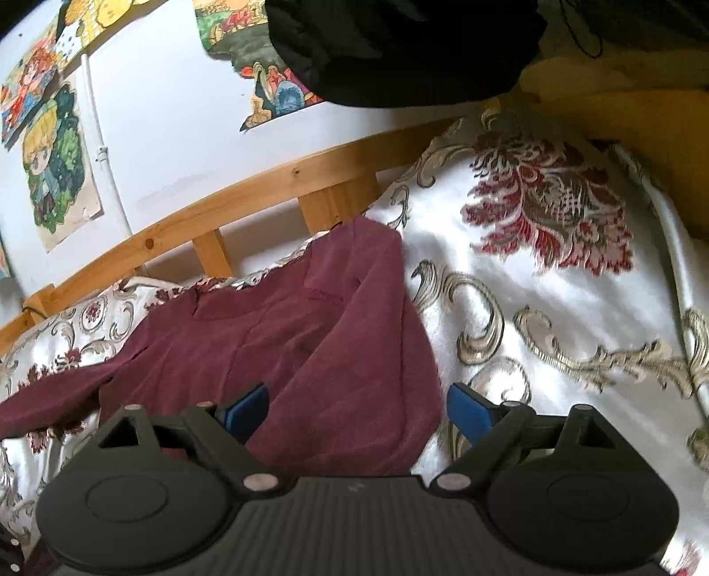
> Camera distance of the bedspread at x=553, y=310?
approximately 179 millimeters
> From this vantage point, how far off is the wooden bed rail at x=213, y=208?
approximately 448 millimeters
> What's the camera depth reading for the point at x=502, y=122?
approximately 280 millimeters
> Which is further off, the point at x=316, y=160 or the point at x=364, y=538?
the point at x=316, y=160
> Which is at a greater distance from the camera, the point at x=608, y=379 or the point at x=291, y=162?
the point at x=291, y=162
